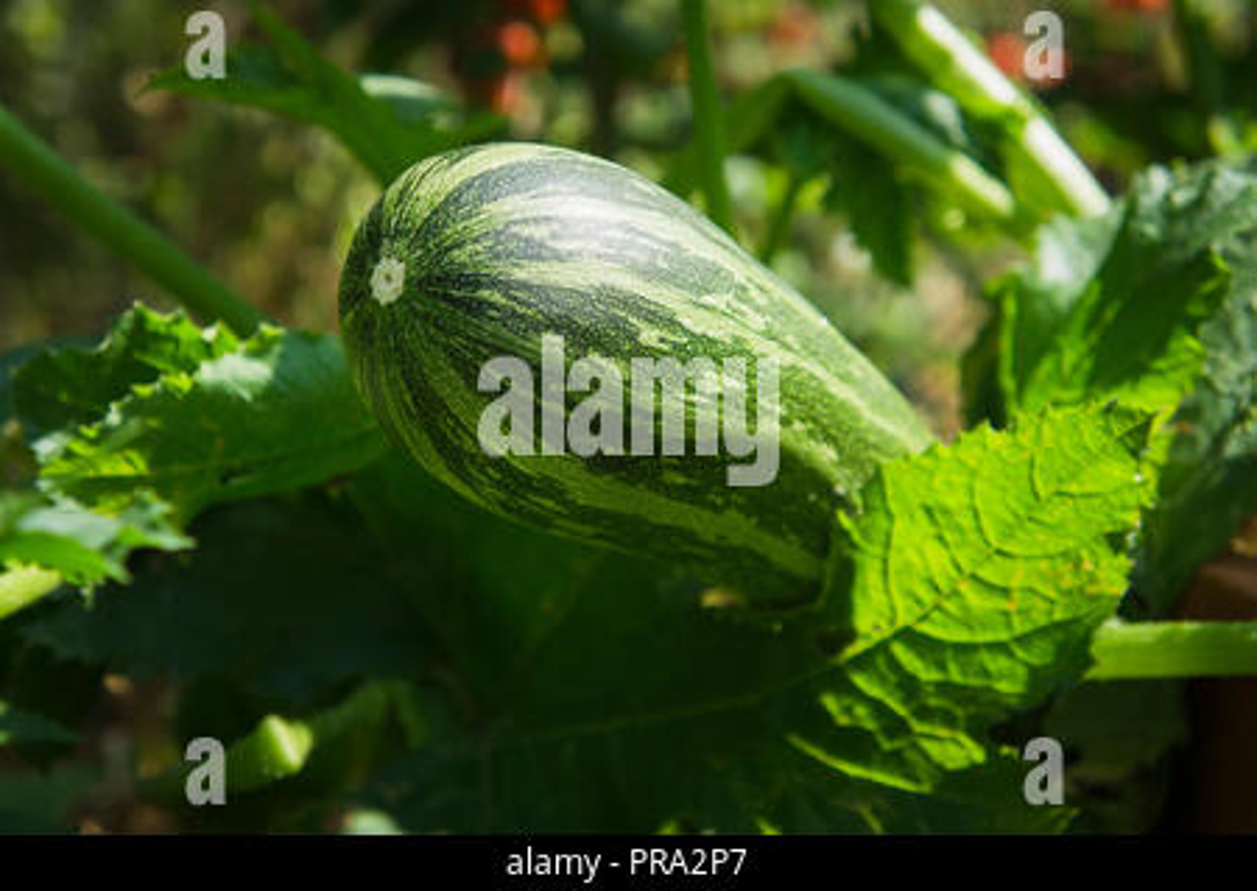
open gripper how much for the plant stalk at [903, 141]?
0.020m
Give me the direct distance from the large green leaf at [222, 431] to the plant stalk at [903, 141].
0.395m
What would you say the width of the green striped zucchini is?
0.116m
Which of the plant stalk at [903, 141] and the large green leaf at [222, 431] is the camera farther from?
the plant stalk
